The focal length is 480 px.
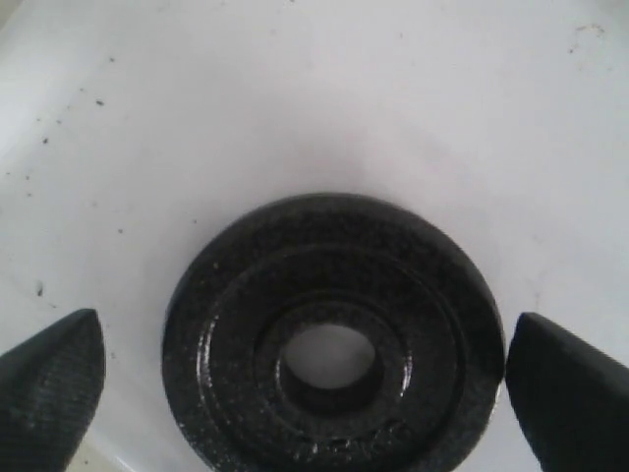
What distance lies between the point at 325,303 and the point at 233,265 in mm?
26

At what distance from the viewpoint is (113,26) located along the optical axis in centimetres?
12.6

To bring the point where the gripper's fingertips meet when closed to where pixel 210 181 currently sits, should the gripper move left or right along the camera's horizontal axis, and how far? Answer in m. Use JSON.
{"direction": "left", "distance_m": 0.028}

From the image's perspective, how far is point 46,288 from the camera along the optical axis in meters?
0.14

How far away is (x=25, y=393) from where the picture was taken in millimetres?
88

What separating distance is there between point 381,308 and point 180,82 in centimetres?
8.0

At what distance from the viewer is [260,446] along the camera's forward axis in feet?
0.45

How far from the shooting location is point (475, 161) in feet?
0.42

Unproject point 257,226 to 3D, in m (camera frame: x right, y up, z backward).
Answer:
(-0.014, -0.002, -0.124)

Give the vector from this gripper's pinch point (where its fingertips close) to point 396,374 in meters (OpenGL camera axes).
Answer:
(0.023, -0.011, -0.011)

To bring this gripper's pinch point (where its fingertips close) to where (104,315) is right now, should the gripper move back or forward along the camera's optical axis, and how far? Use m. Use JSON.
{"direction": "forward", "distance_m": 0.024}

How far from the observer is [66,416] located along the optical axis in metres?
0.10

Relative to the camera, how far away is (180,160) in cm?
13.3

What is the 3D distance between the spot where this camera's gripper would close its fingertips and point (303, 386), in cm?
2.7

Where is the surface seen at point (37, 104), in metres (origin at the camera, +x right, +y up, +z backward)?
(-0.074, 0.030, -0.131)

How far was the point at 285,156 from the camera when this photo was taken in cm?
13.2

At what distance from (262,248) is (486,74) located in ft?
0.24

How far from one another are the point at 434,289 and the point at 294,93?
63mm

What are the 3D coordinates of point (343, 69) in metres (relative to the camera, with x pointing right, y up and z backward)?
(0.008, 0.038, -0.126)

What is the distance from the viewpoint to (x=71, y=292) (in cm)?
14.3

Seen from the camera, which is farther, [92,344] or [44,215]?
[44,215]

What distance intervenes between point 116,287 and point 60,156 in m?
0.04

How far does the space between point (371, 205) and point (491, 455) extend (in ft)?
0.29

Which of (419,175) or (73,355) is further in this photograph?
(419,175)

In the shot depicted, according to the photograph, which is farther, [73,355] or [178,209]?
[178,209]
